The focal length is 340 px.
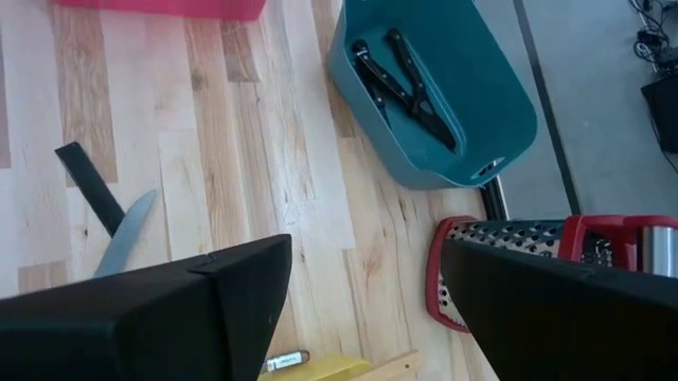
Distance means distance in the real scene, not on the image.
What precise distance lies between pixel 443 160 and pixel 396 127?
0.09 m

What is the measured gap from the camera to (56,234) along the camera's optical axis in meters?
0.34

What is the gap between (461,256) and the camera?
96 millimetres

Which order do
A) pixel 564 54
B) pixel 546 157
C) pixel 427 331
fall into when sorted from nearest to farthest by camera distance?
pixel 427 331
pixel 546 157
pixel 564 54

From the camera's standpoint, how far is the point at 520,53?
2.01 meters

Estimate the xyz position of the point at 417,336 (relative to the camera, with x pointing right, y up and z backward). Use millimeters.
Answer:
(105, -194, -459)

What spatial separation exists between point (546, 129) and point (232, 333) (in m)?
2.30

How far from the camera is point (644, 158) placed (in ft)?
7.31

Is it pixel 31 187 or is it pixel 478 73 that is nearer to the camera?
pixel 31 187

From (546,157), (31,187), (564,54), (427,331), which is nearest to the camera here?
(31,187)

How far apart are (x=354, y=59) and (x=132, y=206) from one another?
336mm

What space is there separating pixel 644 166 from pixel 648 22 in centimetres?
107.1

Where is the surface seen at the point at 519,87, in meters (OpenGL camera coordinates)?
(0.233, 0.135, -0.442)

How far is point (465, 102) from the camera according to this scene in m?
0.51

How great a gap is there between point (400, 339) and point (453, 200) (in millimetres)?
214

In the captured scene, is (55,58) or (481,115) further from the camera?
(481,115)

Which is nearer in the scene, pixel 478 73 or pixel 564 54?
pixel 478 73

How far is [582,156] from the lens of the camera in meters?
2.03

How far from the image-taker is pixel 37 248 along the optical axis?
338mm

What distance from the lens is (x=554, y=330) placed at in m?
0.07

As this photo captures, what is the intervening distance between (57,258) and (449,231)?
45.3cm

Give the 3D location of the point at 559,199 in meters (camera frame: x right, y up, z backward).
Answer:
(1.229, -0.043, -1.902)

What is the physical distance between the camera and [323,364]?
0.39 m
